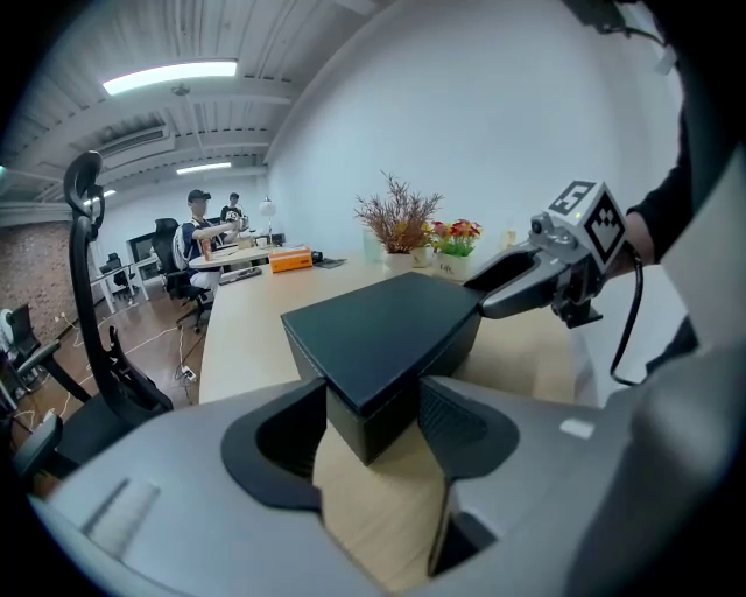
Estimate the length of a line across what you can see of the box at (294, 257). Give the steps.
Real span ≈ 15.4 cm
Opposite edges: (269, 261), (310, 256)
Span in the image = √((310 − 269)² + (261 − 256)²) = 41 px
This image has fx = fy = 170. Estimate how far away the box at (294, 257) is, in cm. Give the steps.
Depth = focal length × real span ÷ span in the image = 170 × 15.4 ÷ 41 = 63.9 cm
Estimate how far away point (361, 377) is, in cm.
9.0
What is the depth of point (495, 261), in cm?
20.0
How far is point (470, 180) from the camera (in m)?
0.708
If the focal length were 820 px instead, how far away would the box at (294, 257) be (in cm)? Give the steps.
Depth = focal length × real span ÷ span in the image = 820 × 15.4 ÷ 41 = 308.0 cm
